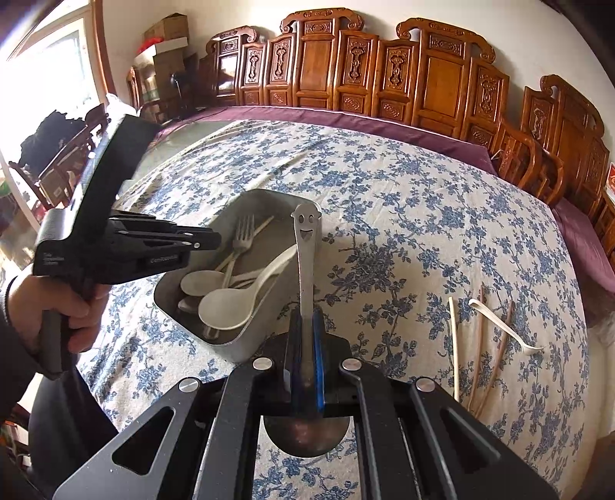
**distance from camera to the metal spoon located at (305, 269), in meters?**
Around 0.139 meters.

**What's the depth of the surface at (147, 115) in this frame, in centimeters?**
It's about 118.5 centimeters away.

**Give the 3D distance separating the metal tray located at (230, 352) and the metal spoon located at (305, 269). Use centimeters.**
Roughly 11.6 centimeters in a straight line.

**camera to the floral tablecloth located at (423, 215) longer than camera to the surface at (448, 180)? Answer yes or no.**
No

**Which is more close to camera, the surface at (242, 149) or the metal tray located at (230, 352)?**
The metal tray located at (230, 352) is closer.

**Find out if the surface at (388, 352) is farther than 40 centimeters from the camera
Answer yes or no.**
No

